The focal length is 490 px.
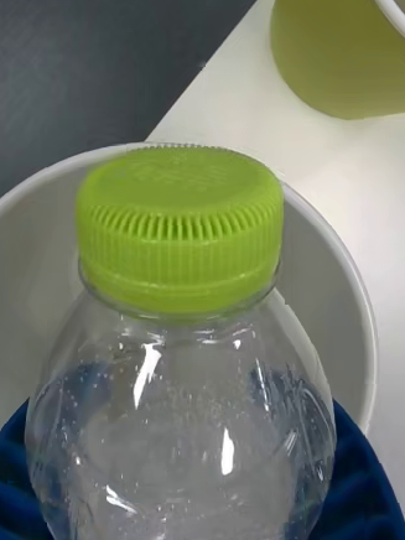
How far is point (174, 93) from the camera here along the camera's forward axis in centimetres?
42.8

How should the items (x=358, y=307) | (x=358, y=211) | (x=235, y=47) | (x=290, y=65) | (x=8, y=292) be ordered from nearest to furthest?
(x=358, y=307), (x=8, y=292), (x=290, y=65), (x=235, y=47), (x=358, y=211)

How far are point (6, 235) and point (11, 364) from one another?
0.099 meters

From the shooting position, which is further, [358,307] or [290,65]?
[290,65]

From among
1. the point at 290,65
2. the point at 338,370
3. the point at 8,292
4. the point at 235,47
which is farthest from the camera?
the point at 235,47

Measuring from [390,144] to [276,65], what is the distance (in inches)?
5.14

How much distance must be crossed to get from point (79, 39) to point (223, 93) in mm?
138

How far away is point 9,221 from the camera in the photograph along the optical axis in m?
0.218

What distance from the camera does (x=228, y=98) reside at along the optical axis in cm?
43.1

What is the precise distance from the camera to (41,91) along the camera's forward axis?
41.9 centimetres

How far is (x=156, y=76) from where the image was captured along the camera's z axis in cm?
42.5

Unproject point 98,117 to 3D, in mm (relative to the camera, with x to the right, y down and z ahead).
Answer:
(-94, -138, 426)

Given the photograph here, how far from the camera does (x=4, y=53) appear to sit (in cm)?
41.2

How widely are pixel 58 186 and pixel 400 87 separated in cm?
20.0

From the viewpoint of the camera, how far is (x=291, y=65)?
388mm

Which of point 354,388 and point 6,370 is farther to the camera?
point 6,370

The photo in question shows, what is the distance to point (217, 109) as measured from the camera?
43.2 centimetres

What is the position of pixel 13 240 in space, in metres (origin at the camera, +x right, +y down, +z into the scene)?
(-0.094, -0.015, 0.239)

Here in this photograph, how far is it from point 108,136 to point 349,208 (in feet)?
0.767

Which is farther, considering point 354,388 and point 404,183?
point 404,183

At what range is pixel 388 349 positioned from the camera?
482 mm

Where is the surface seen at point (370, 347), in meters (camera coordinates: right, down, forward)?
(0.078, 0.035, 0.232)
